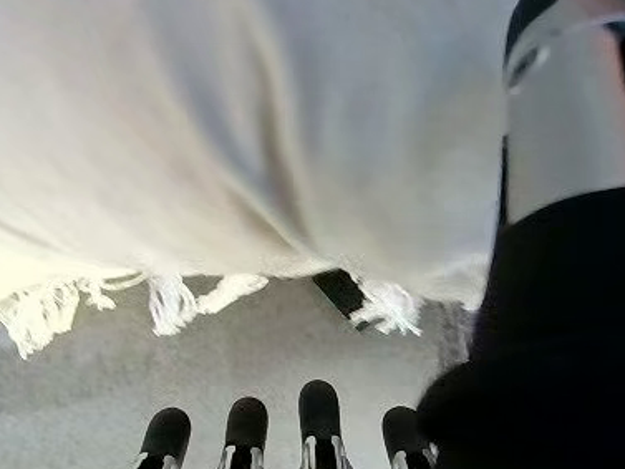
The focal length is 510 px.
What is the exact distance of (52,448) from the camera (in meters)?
0.31

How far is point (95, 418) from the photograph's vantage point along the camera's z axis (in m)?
0.33

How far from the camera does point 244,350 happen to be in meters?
0.40

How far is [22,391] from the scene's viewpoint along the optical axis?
1.008 ft

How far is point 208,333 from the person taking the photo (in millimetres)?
382
